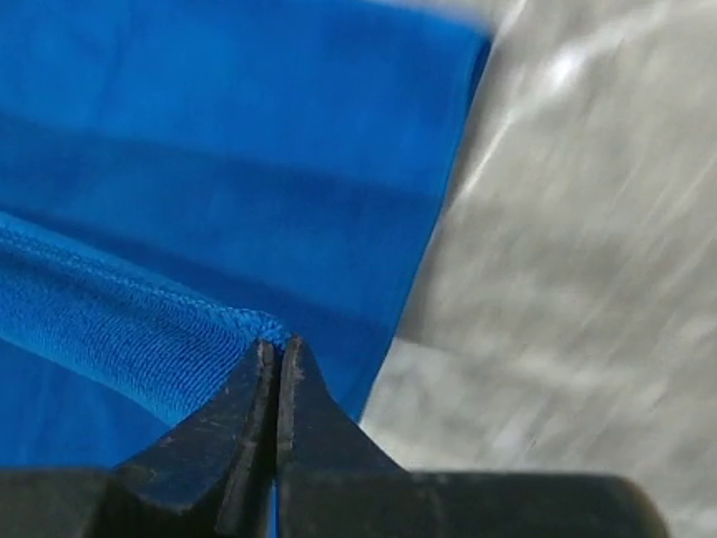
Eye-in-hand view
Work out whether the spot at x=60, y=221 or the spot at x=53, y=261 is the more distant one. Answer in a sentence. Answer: The spot at x=60, y=221 sits farther back.
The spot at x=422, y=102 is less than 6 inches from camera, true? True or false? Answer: false
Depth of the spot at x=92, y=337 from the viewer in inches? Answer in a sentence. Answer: It's roughly 6.8 inches from the lens.
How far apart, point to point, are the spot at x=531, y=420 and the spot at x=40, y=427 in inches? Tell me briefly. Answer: Somewhere around 8.8 inches.
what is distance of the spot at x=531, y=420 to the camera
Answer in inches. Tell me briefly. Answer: 9.8 inches from the camera.
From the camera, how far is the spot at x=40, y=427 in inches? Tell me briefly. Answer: Roughly 11.8 inches.
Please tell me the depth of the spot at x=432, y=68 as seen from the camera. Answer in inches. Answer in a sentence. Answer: It's about 10.2 inches away.
